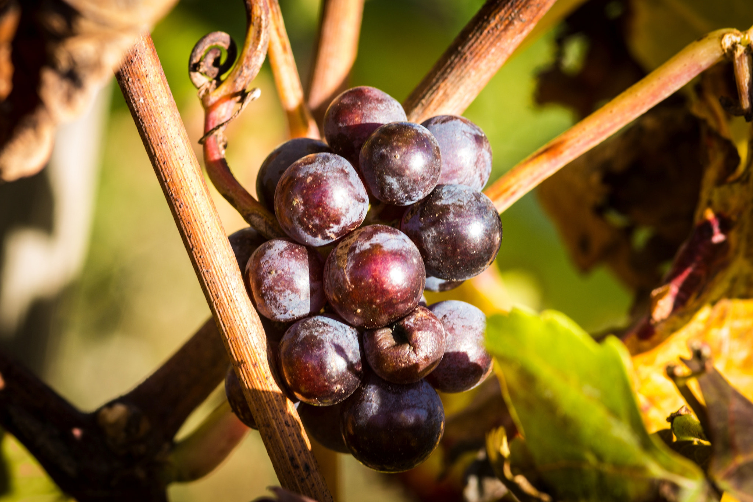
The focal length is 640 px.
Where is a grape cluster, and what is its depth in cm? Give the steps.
Location: (373, 276)
Edge pixels: (361, 460), (385, 95)
Span in pixels = √((385 − 361)² + (460 − 95)²) = 366 px
Physical span ≈ 5.2 cm
Depth = focal length × physical span / span in pixels = 640 × 5.2 / 366 = 9.1 cm
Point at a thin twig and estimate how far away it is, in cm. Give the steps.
Location: (610, 117)
Edge pixels: (491, 199), (739, 31)
Span in pixels = √((739 − 491)² + (199 − 31)²) = 300 px
Physical span ≈ 4.9 cm
Depth = focal length × physical span / span in pixels = 640 × 4.9 / 300 = 10.5 cm
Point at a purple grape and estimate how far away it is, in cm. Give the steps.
Location: (374, 276)
Edge pixels: (342, 316), (406, 236)
Span in pixels = √((406 − 342)² + (316 − 236)²) = 102 px
Physical span ≈ 1.4 cm
Depth = focal length × physical span / span in pixels = 640 × 1.4 / 102 = 8.8 cm
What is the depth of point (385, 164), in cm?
8.8
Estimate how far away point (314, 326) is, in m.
0.090
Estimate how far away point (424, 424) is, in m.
0.091
